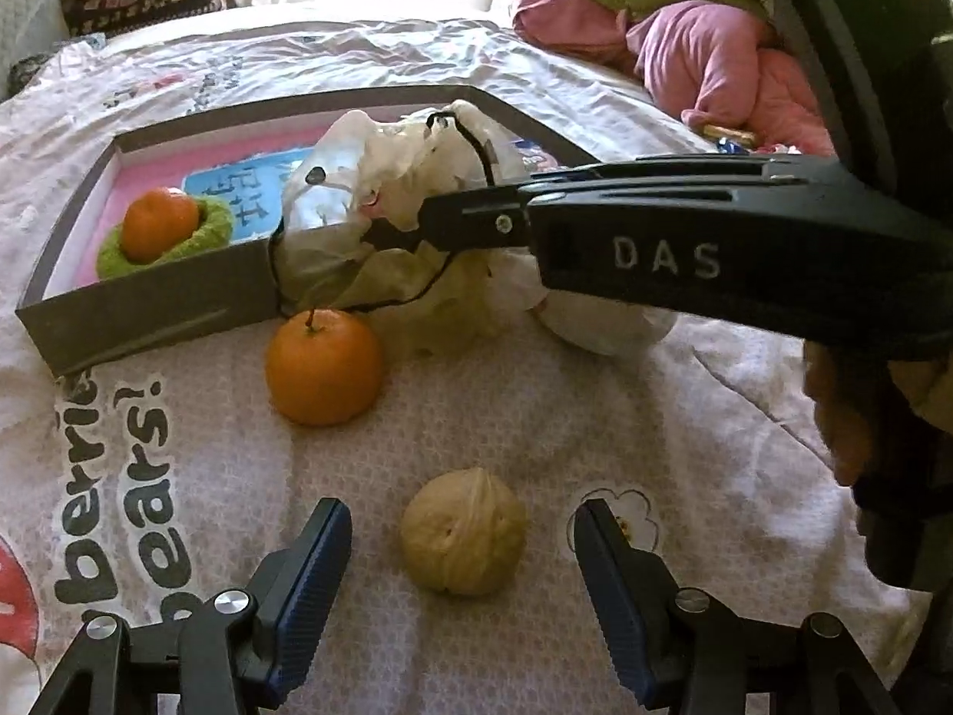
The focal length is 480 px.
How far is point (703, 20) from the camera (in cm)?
49.4
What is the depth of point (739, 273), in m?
0.06
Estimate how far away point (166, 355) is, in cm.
16.1
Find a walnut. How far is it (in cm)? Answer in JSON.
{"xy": [464, 533], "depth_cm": 11.2}
